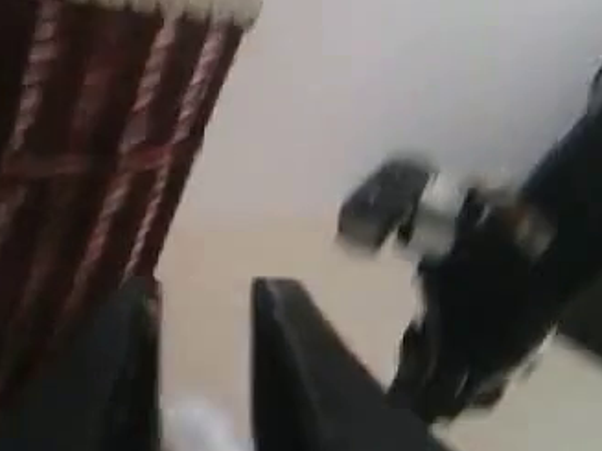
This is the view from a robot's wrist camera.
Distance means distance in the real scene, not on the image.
Question: So how far is pixel (183, 181) from pixel (302, 155)?
Answer: Around 477 millimeters

Question: depth from camera for pixel (284, 389)
Answer: Around 95 millimeters

Question: Looking at this photo, is pixel (183, 181) farther from the camera than pixel (475, 50)? Yes or no?
Answer: No

Question: nearer the camera? pixel (363, 67) or pixel (118, 260)
Answer: Pixel (118, 260)

Question: What's the camera depth reading for pixel (302, 155)?
Answer: Around 1061 millimeters

Question: How far does the camera sit from pixel (122, 361)?
Answer: Around 93 millimeters

Question: How far is it from pixel (122, 361) over to pixel (284, 389)?
Answer: Around 17 millimeters

